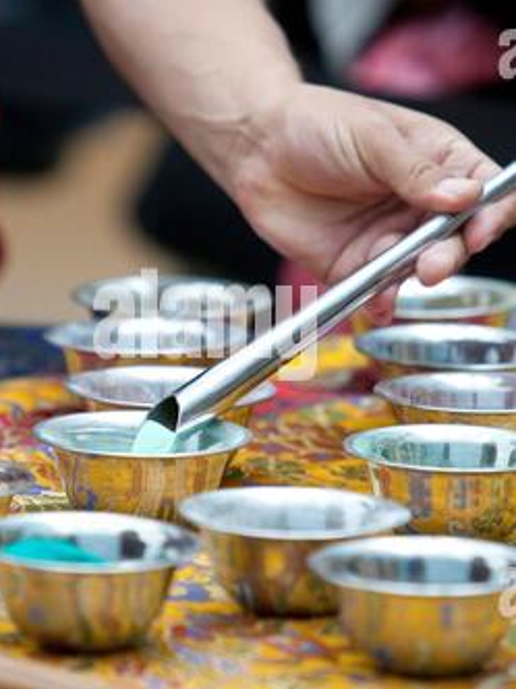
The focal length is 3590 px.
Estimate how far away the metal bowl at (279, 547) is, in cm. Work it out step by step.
Opposite edges: (180, 516), (410, 516)
Real size: about 8.6 cm
Size in the image = 410 - 180 = 230 px
Distance = focal length * real size / size in the image = 3590 * 8.6 / 230 = 134.2 cm
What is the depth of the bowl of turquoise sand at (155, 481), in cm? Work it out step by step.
Opposite edges: (35, 432), (234, 457)
Real size: about 8.0 cm
Size in the image = sqrt((234 - 35)^2 + (457 - 432)^2) = 201 px
Distance = focal length * real size / size in the image = 3590 * 8.0 / 201 = 142.9 cm
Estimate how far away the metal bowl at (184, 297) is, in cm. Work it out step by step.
Opposite edges: (74, 291), (272, 309)
Real size: about 9.8 cm
Size in the image = sqrt((272 - 74)^2 + (309 - 291)^2) = 199 px
Distance = focal length * real size / size in the image = 3590 * 9.8 / 199 = 176.8 cm
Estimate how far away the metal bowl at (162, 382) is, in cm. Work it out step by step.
Opposite edges: (67, 378), (271, 398)
Real size: about 9.1 cm
Size in the image = sqrt((271 - 67)^2 + (398 - 378)^2) = 205 px
Distance = focal length * real size / size in the image = 3590 * 9.1 / 205 = 159.4 cm
